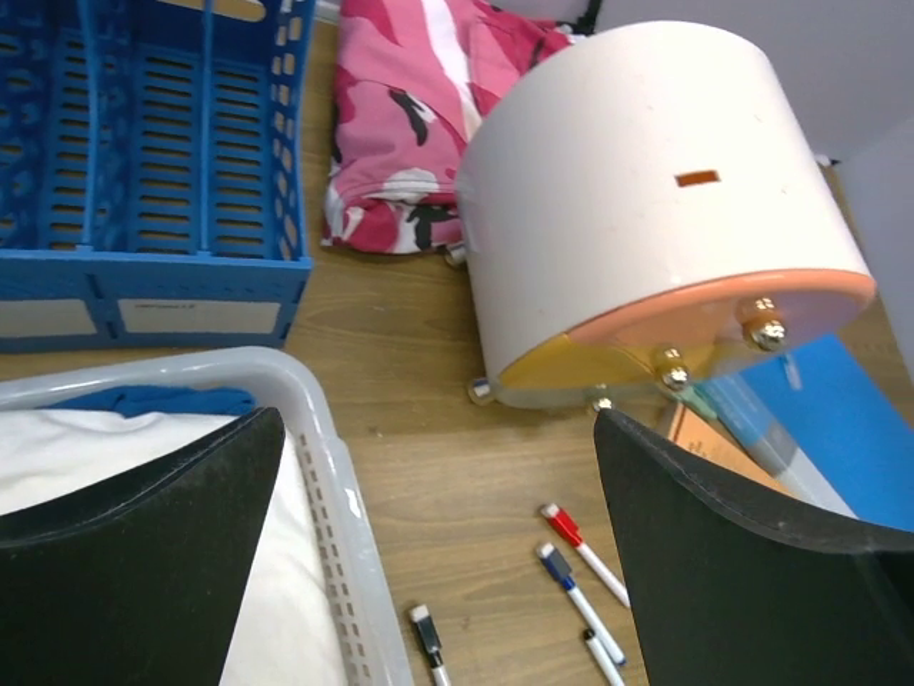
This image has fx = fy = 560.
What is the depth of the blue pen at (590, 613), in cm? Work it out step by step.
True size ≈ 11.1 cm
Edges: (541, 544), (624, 659)
Apparent size = √((624 − 541)² + (659 − 544)²) = 142 px
Depth = focal length × true size / apparent size = 560 × 11.1 / 142 = 43.8 cm
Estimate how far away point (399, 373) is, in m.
0.45
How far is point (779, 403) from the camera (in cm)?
59.4
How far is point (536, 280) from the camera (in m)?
0.32
